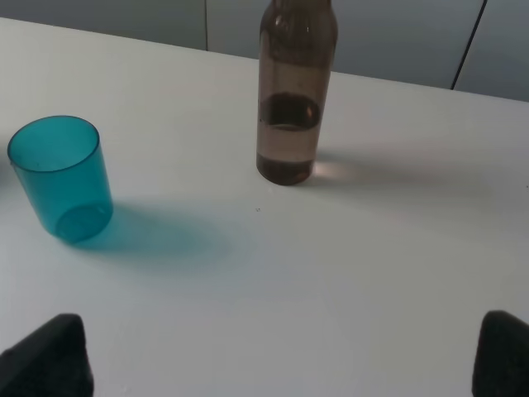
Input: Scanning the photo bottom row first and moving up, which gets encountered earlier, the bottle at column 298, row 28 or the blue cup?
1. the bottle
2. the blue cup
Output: 2. the blue cup
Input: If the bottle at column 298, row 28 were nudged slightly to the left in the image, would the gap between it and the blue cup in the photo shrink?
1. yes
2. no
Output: 1. yes
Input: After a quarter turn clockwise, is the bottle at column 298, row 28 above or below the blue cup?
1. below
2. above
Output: 1. below
